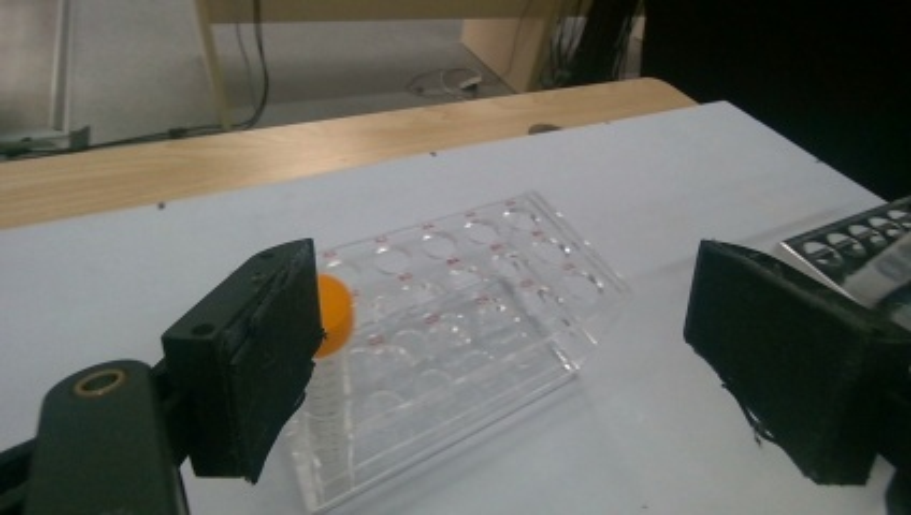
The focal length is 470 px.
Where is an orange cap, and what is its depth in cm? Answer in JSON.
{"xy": [336, 303], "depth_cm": 12.3}
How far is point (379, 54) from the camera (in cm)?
208.0
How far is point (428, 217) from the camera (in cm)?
33.3
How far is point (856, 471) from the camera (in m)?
0.07
